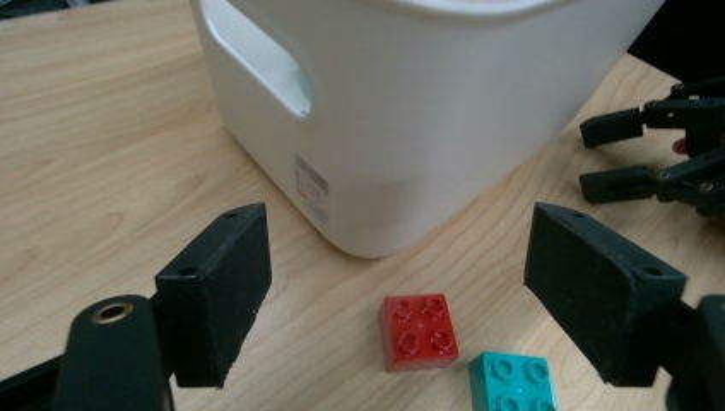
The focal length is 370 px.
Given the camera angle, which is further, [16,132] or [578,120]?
[578,120]

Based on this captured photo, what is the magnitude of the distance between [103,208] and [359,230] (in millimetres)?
152

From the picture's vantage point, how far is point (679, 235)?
0.259 metres

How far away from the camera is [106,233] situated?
20.3cm

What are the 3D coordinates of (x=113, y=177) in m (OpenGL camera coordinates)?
(-0.152, 0.018, -0.225)

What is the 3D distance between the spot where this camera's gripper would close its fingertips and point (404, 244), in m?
0.089

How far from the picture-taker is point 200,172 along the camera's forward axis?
23.7cm

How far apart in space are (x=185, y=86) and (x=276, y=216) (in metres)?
0.141

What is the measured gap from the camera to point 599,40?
6.82 inches

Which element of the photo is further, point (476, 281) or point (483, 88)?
point (476, 281)

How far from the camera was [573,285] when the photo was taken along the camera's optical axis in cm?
8.3

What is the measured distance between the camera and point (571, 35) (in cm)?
13.9

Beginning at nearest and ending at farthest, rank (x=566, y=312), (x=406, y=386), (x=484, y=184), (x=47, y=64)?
1. (x=566, y=312)
2. (x=406, y=386)
3. (x=484, y=184)
4. (x=47, y=64)

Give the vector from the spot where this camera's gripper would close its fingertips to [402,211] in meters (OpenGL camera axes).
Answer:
(0.008, 0.005, -0.056)

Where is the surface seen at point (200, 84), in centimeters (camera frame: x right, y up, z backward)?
(-12.6, 9.4, -28.6)

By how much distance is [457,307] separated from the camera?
0.205m

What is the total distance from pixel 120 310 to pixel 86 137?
23.3 cm

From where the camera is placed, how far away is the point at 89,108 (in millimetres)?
256

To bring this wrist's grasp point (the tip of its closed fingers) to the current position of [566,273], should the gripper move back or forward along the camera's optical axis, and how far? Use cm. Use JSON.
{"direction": "back", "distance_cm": 2.9}

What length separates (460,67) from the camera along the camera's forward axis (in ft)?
0.348

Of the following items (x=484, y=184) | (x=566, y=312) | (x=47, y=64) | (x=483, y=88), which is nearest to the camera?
(x=566, y=312)

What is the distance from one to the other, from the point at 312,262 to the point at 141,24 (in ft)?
0.913

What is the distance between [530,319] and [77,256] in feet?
0.810

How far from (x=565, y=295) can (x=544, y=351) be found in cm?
13.4

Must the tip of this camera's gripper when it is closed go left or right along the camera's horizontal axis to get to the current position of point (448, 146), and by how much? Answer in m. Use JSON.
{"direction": "right", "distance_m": 0.023}

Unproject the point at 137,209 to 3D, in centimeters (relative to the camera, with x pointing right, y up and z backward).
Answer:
(-13.1, -0.2, -21.5)

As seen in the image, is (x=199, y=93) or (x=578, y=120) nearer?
(x=199, y=93)
